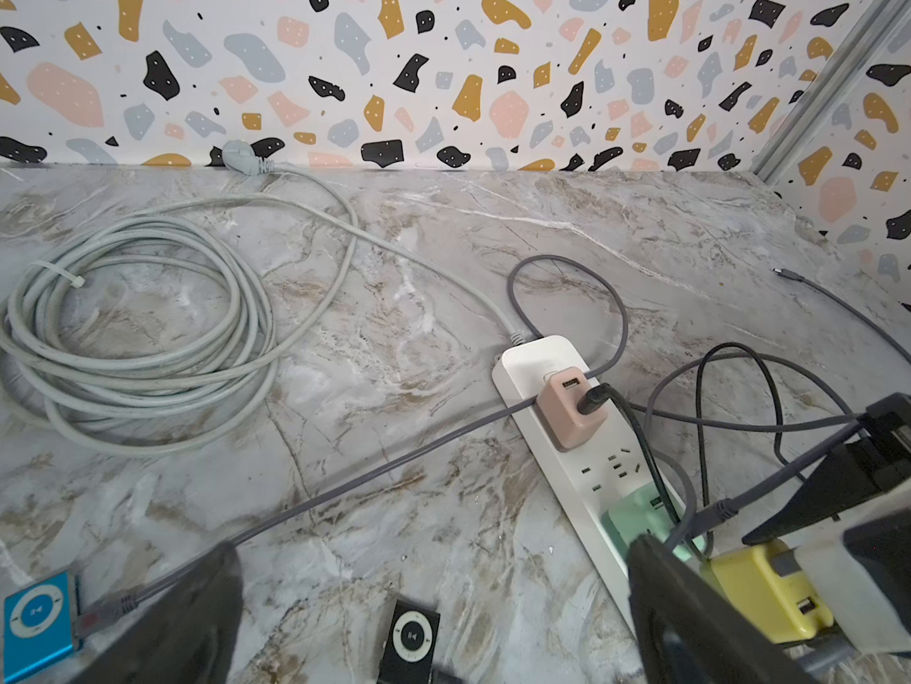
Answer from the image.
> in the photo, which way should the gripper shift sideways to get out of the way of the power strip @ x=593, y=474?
left
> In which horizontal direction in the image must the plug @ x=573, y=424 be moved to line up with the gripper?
left
